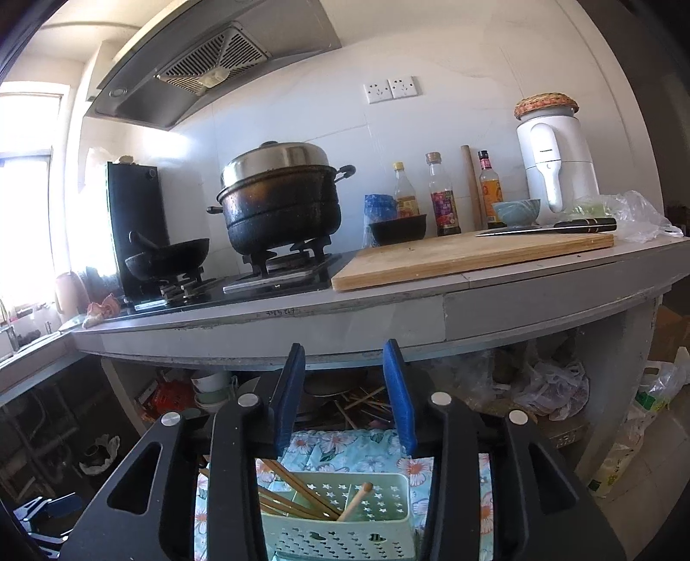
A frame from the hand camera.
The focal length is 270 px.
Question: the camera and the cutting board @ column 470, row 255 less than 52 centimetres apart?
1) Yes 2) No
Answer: 1) Yes

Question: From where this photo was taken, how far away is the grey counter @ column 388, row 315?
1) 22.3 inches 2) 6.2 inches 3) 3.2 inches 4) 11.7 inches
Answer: 4) 11.7 inches

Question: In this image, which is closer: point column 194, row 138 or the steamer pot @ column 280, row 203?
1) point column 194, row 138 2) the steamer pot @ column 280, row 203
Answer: 2) the steamer pot @ column 280, row 203

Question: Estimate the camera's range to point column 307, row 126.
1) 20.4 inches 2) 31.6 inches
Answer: 2) 31.6 inches

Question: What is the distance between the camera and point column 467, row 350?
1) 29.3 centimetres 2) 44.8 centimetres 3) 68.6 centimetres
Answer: 1) 29.3 centimetres

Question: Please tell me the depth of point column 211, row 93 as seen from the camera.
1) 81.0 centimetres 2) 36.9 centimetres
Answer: 1) 81.0 centimetres

